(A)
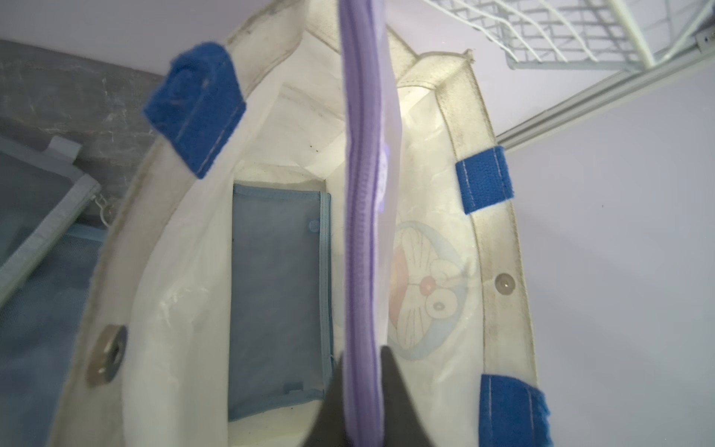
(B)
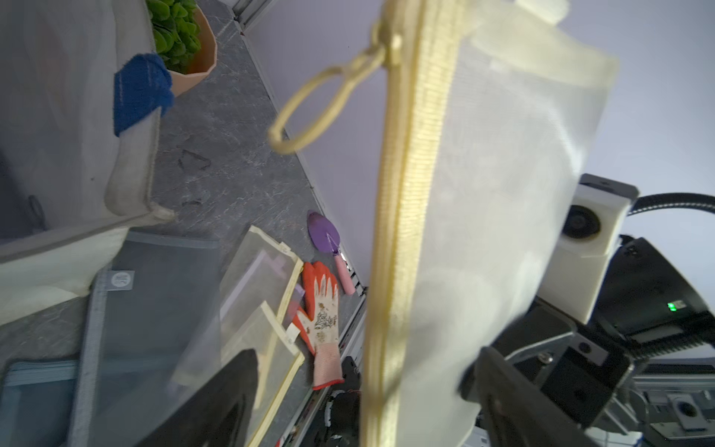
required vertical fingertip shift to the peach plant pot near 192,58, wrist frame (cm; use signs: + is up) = 11.4
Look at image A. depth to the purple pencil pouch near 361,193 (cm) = 6.1
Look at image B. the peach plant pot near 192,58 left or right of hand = left
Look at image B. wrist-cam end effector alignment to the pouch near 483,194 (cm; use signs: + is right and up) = 4.0, 5.8
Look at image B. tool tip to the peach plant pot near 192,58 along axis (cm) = 29.6
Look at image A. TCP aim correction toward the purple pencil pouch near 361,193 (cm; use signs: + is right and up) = 0.0, 6.6
